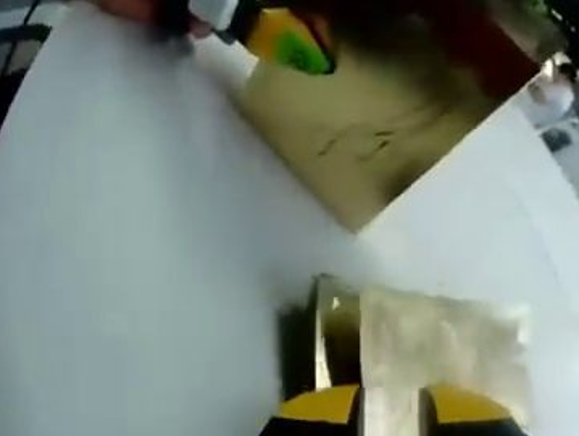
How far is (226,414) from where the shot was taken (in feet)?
0.418

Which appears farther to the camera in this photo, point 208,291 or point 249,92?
point 249,92

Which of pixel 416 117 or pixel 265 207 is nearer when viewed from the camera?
pixel 416 117

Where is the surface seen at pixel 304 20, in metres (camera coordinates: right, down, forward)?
(0.001, -0.113, 0.175)

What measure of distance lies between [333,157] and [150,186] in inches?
4.27

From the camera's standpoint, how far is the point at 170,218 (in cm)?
16.9

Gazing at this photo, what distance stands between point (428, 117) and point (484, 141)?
16.84 inches

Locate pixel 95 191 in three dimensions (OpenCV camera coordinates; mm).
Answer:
(-101, -14, 156)

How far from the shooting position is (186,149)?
19.8 cm

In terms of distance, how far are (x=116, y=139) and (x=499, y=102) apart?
203 millimetres

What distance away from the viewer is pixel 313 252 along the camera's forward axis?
200 mm

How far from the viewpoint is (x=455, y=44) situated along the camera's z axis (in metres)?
0.133

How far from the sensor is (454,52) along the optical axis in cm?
13.5

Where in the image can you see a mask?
(444, 354)

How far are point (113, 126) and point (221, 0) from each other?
0.305 feet

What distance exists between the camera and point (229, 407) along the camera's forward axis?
13.0 cm

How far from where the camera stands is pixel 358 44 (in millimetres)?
163

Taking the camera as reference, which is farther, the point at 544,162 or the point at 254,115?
the point at 544,162
